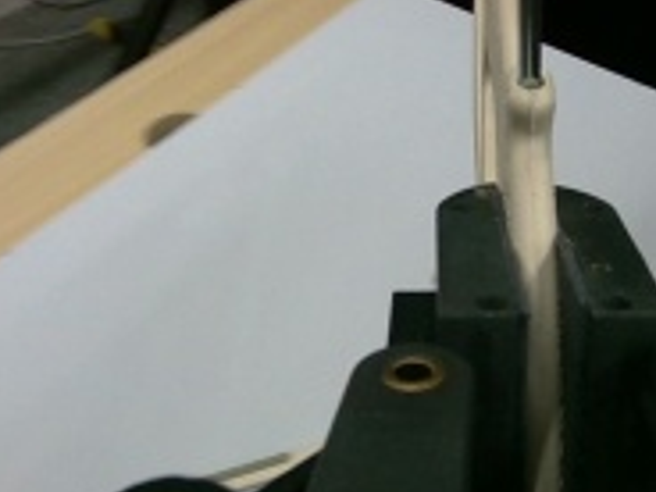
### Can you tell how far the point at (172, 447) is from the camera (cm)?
Roughly 40.7 centimetres from the viewpoint.

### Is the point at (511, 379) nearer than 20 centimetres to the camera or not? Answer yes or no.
yes

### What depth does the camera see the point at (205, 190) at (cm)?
Estimated at 52.0 centimetres.

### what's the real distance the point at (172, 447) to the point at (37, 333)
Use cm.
About 10.7 centimetres, straight-line.

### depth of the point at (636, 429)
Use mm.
Approximately 75 millimetres.

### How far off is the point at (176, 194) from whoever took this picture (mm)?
Close to 518 millimetres.

